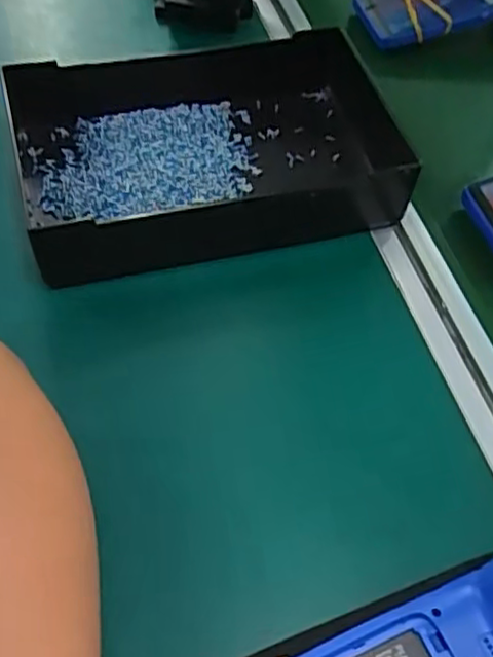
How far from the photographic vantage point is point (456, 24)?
66.1 cm

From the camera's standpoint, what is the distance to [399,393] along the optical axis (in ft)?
1.435

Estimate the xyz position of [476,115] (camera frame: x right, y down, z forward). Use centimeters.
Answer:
(28.5, -26.3, 88.8)

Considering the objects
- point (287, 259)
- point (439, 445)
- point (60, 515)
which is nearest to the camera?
point (60, 515)

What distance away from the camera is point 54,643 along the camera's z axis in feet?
0.913

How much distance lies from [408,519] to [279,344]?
13.1 cm

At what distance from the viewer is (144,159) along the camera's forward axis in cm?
51.5

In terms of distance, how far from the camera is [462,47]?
0.687m

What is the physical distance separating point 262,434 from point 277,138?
250mm

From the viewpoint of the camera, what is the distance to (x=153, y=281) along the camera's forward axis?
1.535 ft

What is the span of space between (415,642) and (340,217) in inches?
10.79

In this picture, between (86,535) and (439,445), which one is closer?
(86,535)

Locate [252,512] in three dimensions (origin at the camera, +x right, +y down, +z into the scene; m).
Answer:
(0.003, 0.105, 0.399)

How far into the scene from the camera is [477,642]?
31.4cm

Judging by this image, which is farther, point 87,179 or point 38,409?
point 87,179

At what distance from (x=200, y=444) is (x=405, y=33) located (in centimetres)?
46.0

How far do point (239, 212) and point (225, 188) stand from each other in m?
0.071

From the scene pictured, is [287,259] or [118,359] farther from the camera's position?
[287,259]

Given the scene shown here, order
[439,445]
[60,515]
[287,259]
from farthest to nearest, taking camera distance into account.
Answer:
[287,259], [439,445], [60,515]

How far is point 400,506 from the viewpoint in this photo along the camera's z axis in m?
0.399

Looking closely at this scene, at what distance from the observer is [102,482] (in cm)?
39.6

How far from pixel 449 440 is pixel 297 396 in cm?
9.6

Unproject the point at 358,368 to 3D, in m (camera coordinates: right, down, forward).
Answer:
(0.070, 0.025, 0.441)
